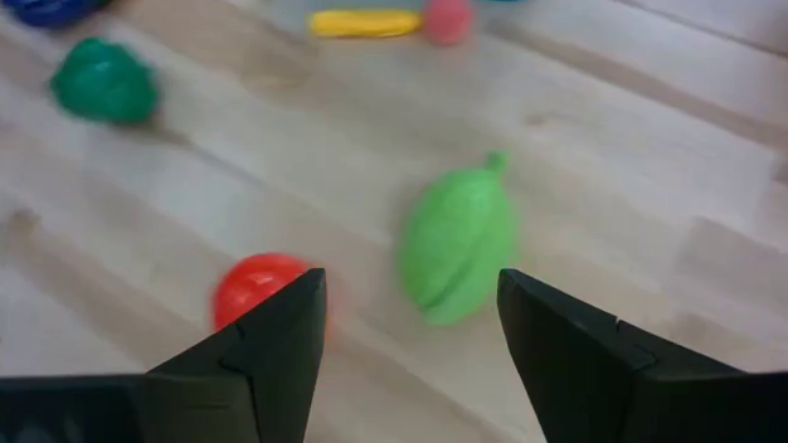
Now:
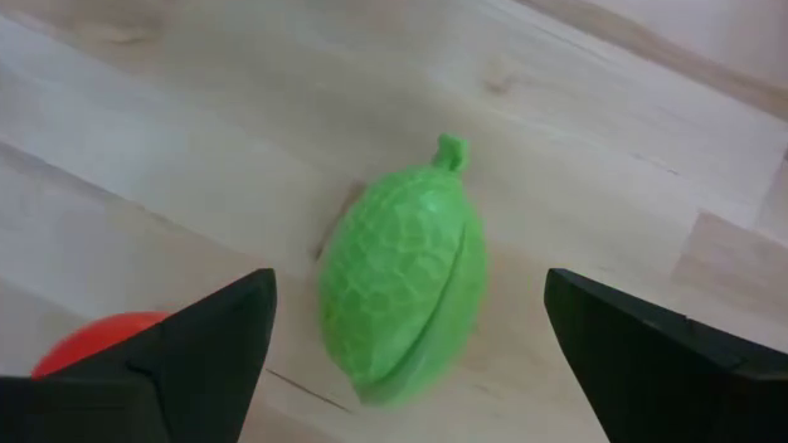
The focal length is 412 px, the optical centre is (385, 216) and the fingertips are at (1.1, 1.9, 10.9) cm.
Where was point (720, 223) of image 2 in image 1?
[717, 227]
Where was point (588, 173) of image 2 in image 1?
[603, 184]
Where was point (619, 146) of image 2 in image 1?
[630, 165]
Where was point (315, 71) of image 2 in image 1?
[404, 108]
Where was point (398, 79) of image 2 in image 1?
[461, 115]
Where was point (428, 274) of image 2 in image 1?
[463, 242]
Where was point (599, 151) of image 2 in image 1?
[613, 168]
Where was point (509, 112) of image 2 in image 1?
[544, 139]
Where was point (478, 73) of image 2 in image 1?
[522, 112]
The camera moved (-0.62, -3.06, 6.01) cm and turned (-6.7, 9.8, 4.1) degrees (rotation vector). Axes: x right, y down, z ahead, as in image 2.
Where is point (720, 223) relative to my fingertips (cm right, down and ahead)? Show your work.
In image 1: (717, 227)
Lens distortion: small
With the camera's turn undone = (717, 227) rotated by (6.7, -9.8, -4.1) degrees = (614, 161)
Shift in x = 614 - 720 = -106 px
Pixels from centre = 614 - 385 = 229 px
Depth = (focal length × move right - pixels from centre × move ahead) / shift = (412 × (-0.62) - 229 × 6.01) / (-106) = (-255.44 - 1376.29) / (-106) = -1631.73 / (-106) = 15.4 cm
Right of the camera ≈ 12.7 cm
Down from the camera ≈ 0.3 cm
From the fingertips = (right, down, depth) - fingertips = (12.7, 0.3, 15.4) - (1.1, 1.9, 10.9) = (11.6, -1.6, 4.5) cm
Would closing now pinch that exact spot? no
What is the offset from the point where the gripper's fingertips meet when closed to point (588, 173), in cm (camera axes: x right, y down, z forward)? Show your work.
In image 1: (603, 184)
Lens distortion: small
With the camera's turn undone = (603, 184) rotated by (6.7, -9.8, -4.1) degrees = (518, 126)
Shift in x = 518 - 588 = -70 px
Pixels from centre = 518 - 385 = 133 px
Depth = (focal length × move right - pixels from centre × move ahead) / shift = (412 × (-0.62) - 133 × 6.01) / (-70) = (-255.44 - 799.33) / (-70) = -1054.77 / (-70) = 15.1 cm
Right of the camera = (x - centre x) × depth / focal length = (588 - 385) × 15.1 / 412 = 7.4 cm
Down from the camera = (y - centre y) × depth / focal length = (173 - 216) × 15.1 / 412 = -1.6 cm
From the fingertips = (right, down, depth) - fingertips = (7.4, -1.6, 15.1) - (1.1, 1.9, 10.9) = (6.3, -3.5, 4.2) cm
Would closing now pinch that exact spot? no
